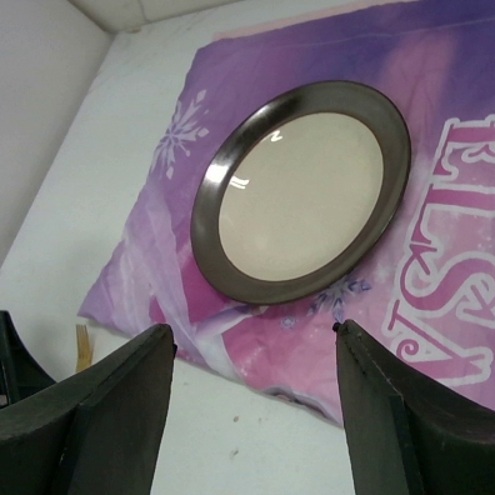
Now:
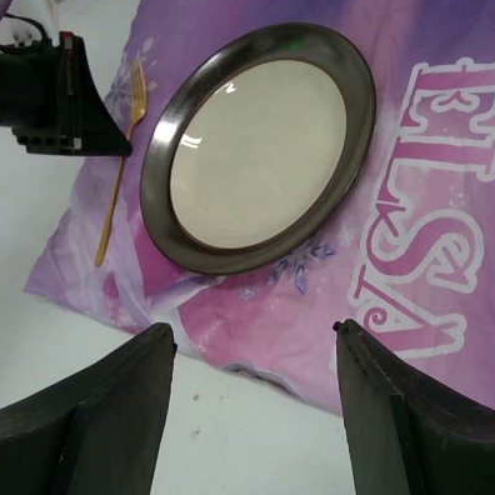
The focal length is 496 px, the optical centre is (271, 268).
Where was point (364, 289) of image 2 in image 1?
[397, 322]
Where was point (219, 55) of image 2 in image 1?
[267, 107]
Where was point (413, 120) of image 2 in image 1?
[444, 169]
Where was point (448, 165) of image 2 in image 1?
[477, 211]
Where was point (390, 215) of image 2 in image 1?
[423, 255]
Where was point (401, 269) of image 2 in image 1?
[433, 304]
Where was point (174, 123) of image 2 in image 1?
[224, 166]
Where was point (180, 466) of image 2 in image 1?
[218, 484]
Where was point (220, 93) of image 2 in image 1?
[267, 140]
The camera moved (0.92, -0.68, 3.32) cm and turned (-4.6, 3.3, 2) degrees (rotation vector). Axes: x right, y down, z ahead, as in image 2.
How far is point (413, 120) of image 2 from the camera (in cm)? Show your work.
Match in image 1: (444, 169)
Lens distortion: small
Corrected for the turn = (444, 169) rotated by (4.6, -3.3, -2) degrees = (411, 123)
Shift in y = 123 − 120 = 3 px, too small to triangulate
Estimated depth ≈ 34.7 cm
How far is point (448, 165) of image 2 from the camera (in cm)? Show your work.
Match in image 1: (477, 211)
Lens distortion: small
Corrected for the turn = (477, 211) rotated by (4.6, -3.3, -2) degrees = (444, 165)
Shift in x = 444 − 448 = -4 px, too small to triangulate
Estimated depth ≈ 32.3 cm
